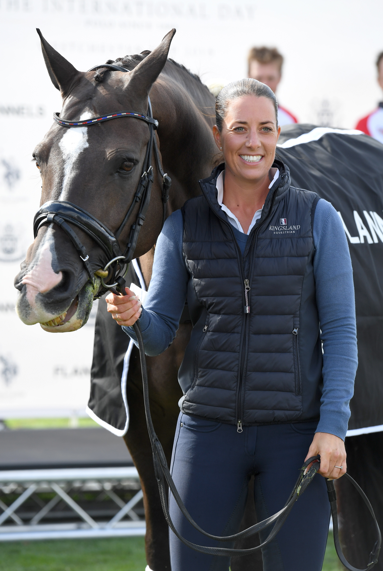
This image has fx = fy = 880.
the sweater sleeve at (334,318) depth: 6.6 ft.
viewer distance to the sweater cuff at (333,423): 6.4 ft.
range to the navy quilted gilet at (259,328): 6.6 ft.
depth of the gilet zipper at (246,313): 6.7 ft.
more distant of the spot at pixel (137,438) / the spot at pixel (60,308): The spot at pixel (137,438).
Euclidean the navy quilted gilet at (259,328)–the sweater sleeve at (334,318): 0.6 ft.
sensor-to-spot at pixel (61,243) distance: 6.2 ft.
